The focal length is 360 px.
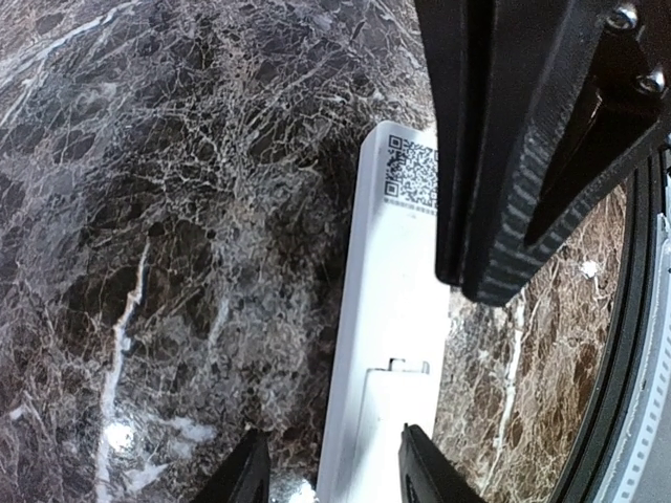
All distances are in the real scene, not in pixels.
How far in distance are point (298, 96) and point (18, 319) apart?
0.482 ft

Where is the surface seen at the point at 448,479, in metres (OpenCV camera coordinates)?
(0.026, 0.048, 0.063)

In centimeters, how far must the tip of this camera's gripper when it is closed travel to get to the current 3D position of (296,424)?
3.4

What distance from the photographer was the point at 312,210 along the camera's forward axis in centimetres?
13.9

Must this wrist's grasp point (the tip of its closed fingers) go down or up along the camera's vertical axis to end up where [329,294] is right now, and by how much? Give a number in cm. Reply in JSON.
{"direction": "up", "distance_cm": 3.8}

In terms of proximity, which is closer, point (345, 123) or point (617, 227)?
point (345, 123)

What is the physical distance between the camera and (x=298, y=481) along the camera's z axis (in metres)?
0.118

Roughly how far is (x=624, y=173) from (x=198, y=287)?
0.134 metres

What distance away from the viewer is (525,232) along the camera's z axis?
6.8 cm

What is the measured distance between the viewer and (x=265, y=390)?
122 millimetres

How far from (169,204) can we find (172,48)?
0.076 meters

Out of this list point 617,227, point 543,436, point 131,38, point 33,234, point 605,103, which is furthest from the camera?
point 617,227

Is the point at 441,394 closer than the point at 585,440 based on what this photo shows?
Yes

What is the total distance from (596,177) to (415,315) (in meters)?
0.074

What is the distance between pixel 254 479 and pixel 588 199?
0.101m

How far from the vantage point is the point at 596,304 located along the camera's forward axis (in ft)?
0.581

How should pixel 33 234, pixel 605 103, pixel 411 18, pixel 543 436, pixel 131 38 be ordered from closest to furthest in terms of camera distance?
pixel 605 103 < pixel 33 234 < pixel 131 38 < pixel 543 436 < pixel 411 18

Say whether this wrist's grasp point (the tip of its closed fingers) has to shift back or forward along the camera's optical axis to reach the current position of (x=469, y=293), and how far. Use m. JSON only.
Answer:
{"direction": "back", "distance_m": 0.024}

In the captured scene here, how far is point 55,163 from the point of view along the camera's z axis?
0.371 feet

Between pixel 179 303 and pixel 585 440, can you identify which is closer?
pixel 179 303

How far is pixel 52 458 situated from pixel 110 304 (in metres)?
0.068

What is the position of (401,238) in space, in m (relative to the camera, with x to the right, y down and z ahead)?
(0.026, -0.005, 0.123)

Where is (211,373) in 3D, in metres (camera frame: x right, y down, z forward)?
(-0.041, 0.042, 0.118)

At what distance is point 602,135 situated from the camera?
0.065m

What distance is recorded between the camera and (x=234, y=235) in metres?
0.129

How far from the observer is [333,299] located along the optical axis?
0.135m

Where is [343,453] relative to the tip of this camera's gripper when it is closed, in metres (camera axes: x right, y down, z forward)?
(0.003, 0.010, 0.011)
